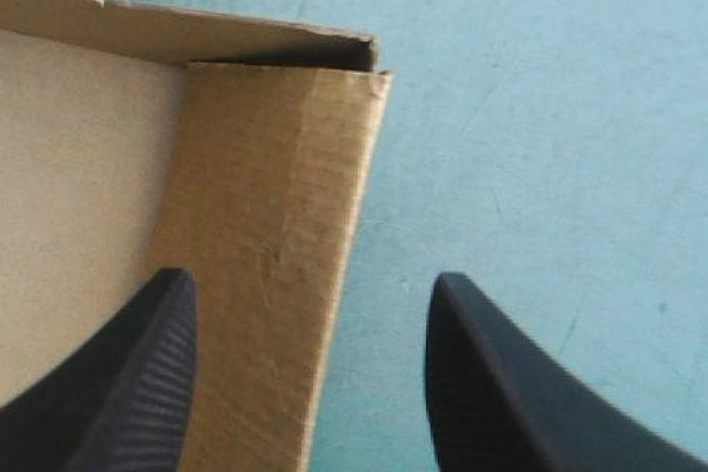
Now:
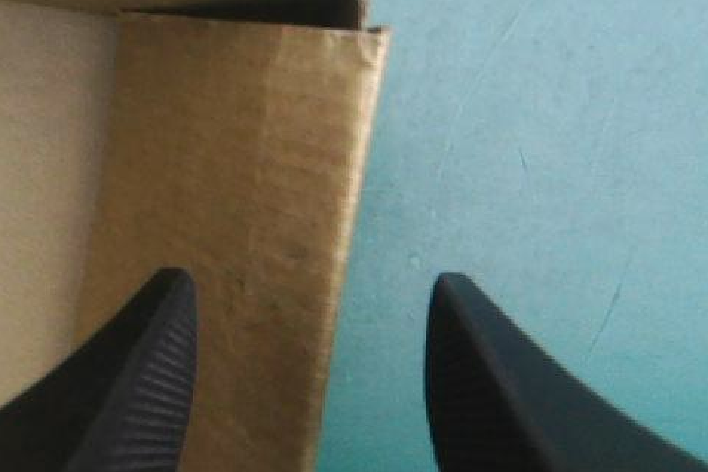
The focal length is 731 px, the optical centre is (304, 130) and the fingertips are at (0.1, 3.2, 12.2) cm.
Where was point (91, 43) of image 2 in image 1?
[156, 87]
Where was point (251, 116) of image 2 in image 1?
[290, 133]
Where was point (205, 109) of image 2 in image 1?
[254, 130]
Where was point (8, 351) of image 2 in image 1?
[65, 339]
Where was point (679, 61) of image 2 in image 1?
[628, 131]
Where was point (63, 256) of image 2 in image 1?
[118, 260]
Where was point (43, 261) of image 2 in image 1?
[101, 264]
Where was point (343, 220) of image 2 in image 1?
[353, 204]
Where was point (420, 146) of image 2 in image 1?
[413, 188]
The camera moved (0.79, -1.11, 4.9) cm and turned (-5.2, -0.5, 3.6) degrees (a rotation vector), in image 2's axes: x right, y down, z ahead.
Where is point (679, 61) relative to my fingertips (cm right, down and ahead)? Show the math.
Match in image 1: (628, 131)
Lens distortion: small
Without the rotation = (628, 131) rotated by (5.2, 0.5, -3.6) degrees = (635, 44)
Parallax in x = 635 - 679 = -44 px
Pixels from centre = 635 - 304 = 331 px
Depth = (focal length * move right - pixels from centre * move ahead) / parallax = (731 * 0.79 - 331 * 4.9) / (-44) = (577.49 - 1621.9) / (-44) = -1044.41 / (-44) = 23.7 cm
Right of the camera = (x - centre x) * depth / focal length = (679 - 304) * 23.7 / 731 = 12.2 cm
Down from the camera = (y - centre y) * depth / focal length = (61 - 130) * 23.7 / 731 = -2.2 cm
Offset = (right, down, depth) - fingertips = (12.2, -2.2, 23.7) - (0.1, 3.2, 12.2) = (12.1, -5.4, 11.5) cm
Is that point where the fingertips would close? no
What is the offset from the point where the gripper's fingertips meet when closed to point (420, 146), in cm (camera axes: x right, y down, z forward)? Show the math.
Match in image 1: (413, 188)
Lens distortion: small
Without the rotation = (413, 188) rotated by (5.2, 0.5, -3.6) degrees = (421, 114)
Parallax in y = 114 - 146 = -32 px
Pixels from centre = 114 - 130 = -16 px
Depth = (focal length * move down - pixels from centre * move ahead) / parallax = (731 * (-1.11) - (-16) * 4.9) / (-32) = (-811.41 - (-78.4)) / (-32) = -733.01 / (-32) = 22.9 cm
Right of the camera = (x - centre x) * depth / focal length = (420 - 304) * 22.9 / 731 = 3.6 cm
Down from the camera = (y - centre y) * depth / focal length = (146 - 130) * 22.9 / 731 = 0.5 cm
Offset = (right, down, depth) - fingertips = (3.6, 0.5, 22.9) - (0.1, 3.2, 12.2) = (3.5, -2.7, 10.7) cm
Is that point where the fingertips would close? no
